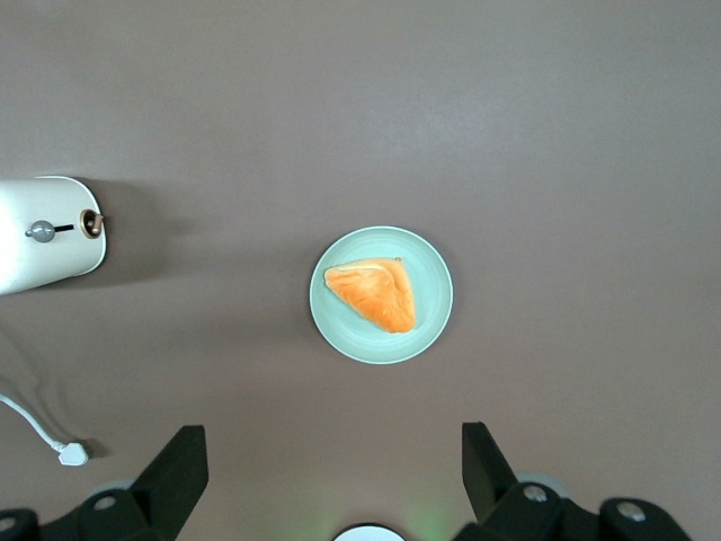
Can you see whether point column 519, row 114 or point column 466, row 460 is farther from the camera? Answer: point column 519, row 114
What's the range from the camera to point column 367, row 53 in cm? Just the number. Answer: 56.4
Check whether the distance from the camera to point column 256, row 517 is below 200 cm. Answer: Yes
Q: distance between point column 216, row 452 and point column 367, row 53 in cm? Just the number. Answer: 63.1
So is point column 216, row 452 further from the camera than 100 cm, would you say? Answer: No
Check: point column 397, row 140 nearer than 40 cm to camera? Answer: No
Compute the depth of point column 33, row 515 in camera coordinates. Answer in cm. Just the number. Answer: 9.7
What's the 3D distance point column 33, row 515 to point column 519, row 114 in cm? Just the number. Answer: 61.7
